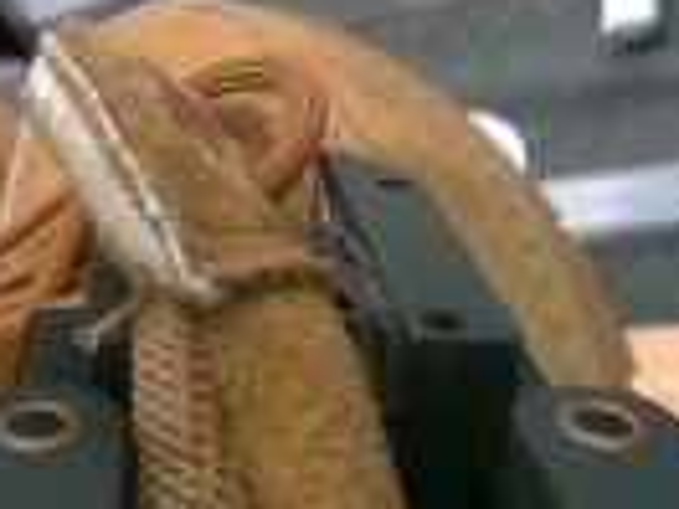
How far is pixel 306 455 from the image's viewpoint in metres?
0.073

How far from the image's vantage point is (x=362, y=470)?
7.3cm

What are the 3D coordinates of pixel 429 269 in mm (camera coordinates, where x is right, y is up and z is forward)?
(7, -1, 89)

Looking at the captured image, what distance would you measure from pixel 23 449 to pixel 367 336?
0.027 meters

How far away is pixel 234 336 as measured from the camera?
7.8 cm

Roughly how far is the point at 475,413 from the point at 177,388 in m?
0.021

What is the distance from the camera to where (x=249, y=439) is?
0.073 metres

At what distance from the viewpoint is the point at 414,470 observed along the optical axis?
0.265 feet

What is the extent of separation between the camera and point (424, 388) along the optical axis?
3.13 inches

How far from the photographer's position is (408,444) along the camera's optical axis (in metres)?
0.080

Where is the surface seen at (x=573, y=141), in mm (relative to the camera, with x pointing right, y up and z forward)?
(274, 138, 1397)

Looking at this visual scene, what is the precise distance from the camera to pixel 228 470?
72 mm

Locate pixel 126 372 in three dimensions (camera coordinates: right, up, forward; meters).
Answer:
(-0.016, -0.009, 0.081)

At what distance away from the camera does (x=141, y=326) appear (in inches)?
3.19
